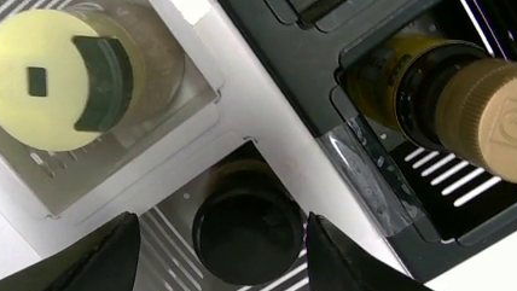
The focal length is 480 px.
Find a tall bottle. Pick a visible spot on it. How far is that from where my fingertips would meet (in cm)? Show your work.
Where the fingertips would meet: at (221, 224), depth ≈ 14.9 cm
Tall bottle: at (516, 118), depth ≈ 11.1 cm
Forward = object depth − fingertip depth = 11.1 − 14.9 = -3.8 cm
Right of the fingertips ≈ 7.1 cm
Down from the fingertips ≈ -2.9 cm
Total distance = √(forward² + right² + down²) = √((-3.8)² + 7.1² + (-2.9)²) = 8.6 cm
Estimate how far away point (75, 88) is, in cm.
15.3
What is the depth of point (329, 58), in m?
0.153
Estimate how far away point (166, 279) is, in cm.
21.6
